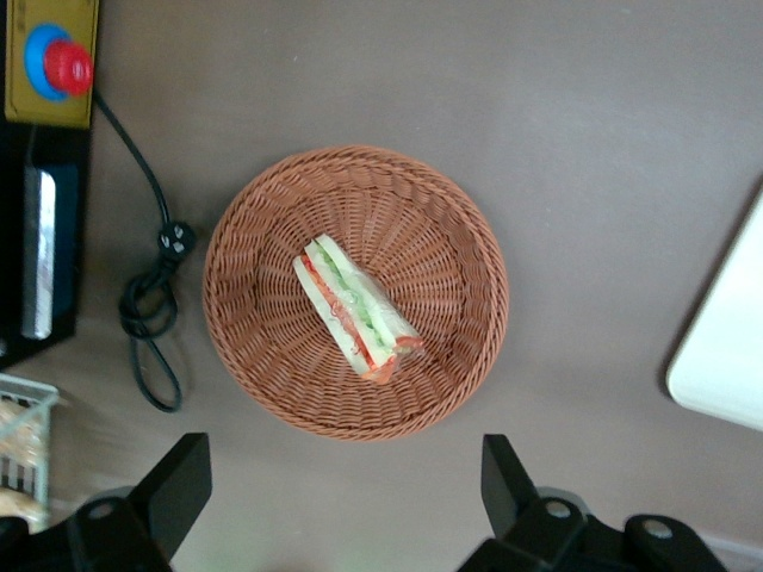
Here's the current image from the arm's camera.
Prompt: Does the round reddish-brown basket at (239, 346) sit on the left-hand side of the gripper in this picture? Format: JSON
Response: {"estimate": true}

Prompt: Find the distance between the round reddish-brown basket and the camera. I need it in mm. Format: JSON
Response: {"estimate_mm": 477}

Prompt: What about the sandwich, within 400 mm of the jaw tips? Format: JSON
Response: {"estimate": true}

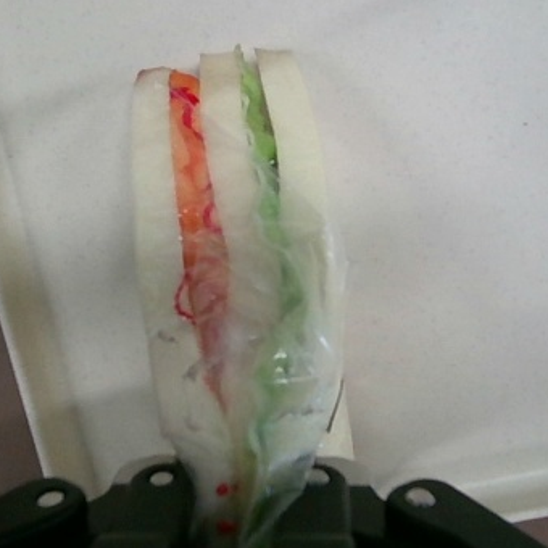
Prompt: Find the distance between the sandwich at (237, 303) and the camera. I need it in mm. Format: JSON
Response: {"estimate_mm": 126}

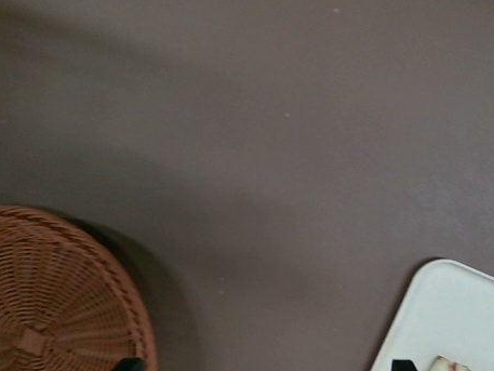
Prompt: Find the distance between the basket at (36, 321) and the camera. I need it in mm. Format: JSON
Response: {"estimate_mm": 444}

